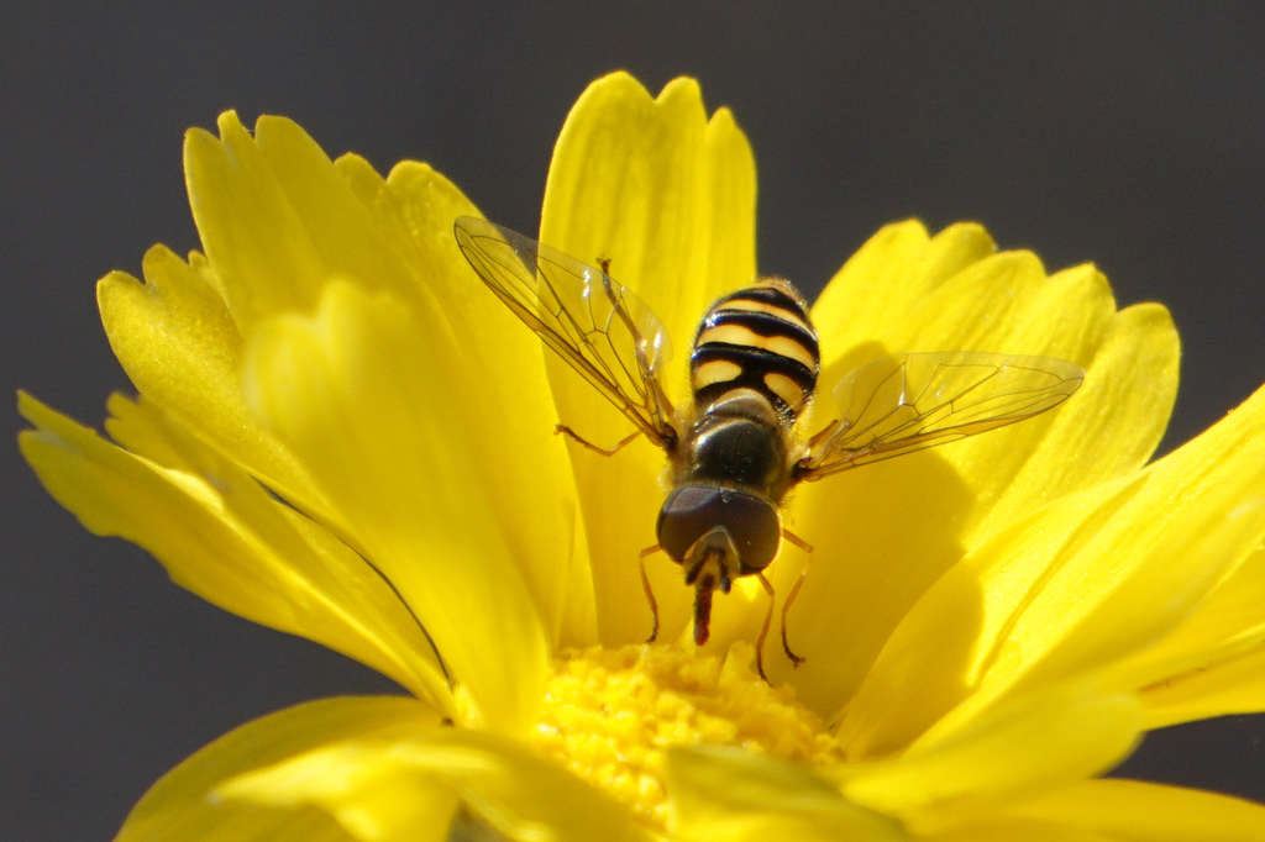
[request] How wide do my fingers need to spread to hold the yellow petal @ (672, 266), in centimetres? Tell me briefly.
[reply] About 0.5 cm.
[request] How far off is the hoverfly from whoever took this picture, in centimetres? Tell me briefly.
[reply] Roughly 5.1 cm.
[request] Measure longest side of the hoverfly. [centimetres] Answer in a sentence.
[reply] It's about 1.5 cm long.
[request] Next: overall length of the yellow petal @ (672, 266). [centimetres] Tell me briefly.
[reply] 1.4 cm, roughly.
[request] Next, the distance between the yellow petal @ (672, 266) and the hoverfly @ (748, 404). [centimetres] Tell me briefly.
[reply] roughly 0.4 cm
